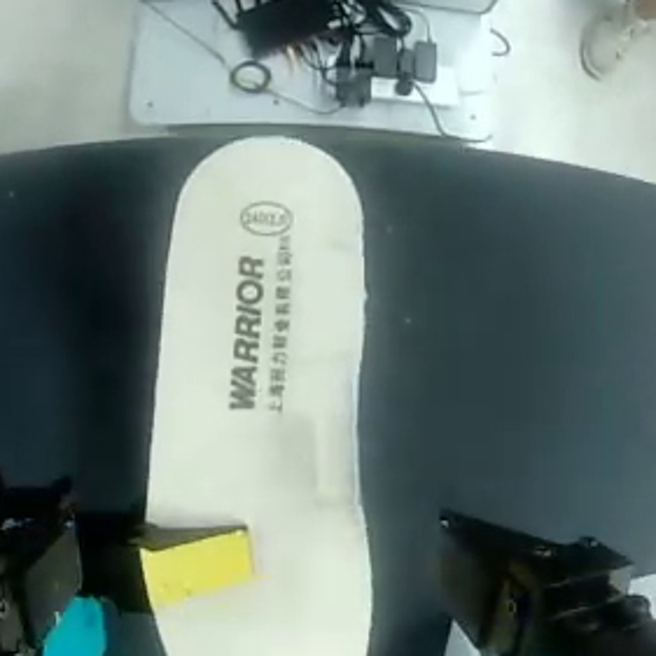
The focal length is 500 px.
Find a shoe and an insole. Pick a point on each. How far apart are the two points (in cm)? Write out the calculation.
Shoe: pixel (615, 29), depth ≈ 78.4 cm
Insole: pixel (262, 320), depth ≈ 16.2 cm
Difference across the image ≈ 119.0 cm
Depth difference = 78.4 - 16.2 = 62.2 cm
Straight-line distance = sqrt(difference across the image^2 + depth difference^2) = sqrt(119.0^2 + 62.2^2) = 134.3 cm
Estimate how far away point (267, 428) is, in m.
0.16
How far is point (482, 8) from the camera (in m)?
0.78
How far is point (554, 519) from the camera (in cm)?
35.5
